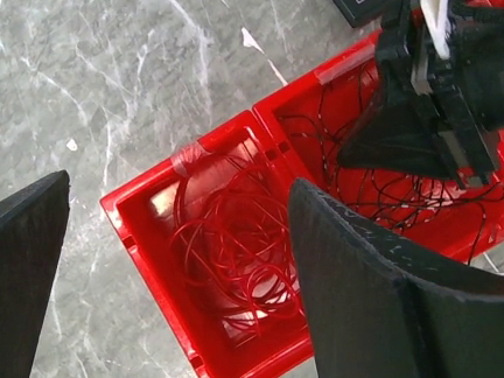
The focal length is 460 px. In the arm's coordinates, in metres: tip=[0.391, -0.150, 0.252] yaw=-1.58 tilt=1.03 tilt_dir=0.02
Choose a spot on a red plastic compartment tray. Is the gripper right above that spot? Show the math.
Red plastic compartment tray: at (235, 362)
Where the gripper would land: (205, 194)
Gap right in the picture: about 0.024 m
Gap up in the picture: about -0.124 m
Picture right, in the arm's axes = (cos(yaw), sin(yaw)) = (cos(-1.58), sin(-1.58)) = (-0.009, -1.000)
Picture up, in the arm's axes = (-sin(yaw), cos(yaw)) = (1.000, -0.009)
Move = gap right * picture right + gap up * picture up = 0.024 * (-0.009, -1.000) + (-0.124) * (1.000, -0.009) = (-0.124, -0.023) m
Goal = tip + move = (0.391, -0.150) + (-0.124, -0.023) = (0.267, -0.173) m
Length of the move = sqrt((-0.124)^2 + (-0.023)^2) = 0.126 m
Lined up (within 0.02 m)? 0.126 >= 0.02, so no
